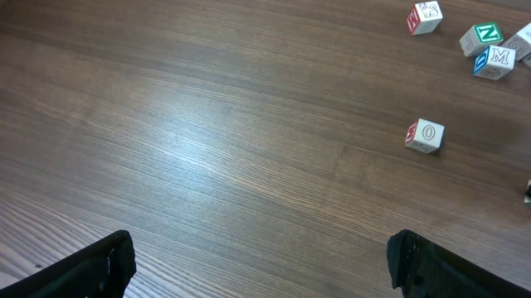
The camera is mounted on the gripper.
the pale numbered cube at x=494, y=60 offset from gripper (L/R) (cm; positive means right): 30.3
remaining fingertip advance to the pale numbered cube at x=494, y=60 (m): 0.299
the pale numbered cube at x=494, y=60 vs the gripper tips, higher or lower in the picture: higher
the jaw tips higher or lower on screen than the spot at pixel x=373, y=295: higher
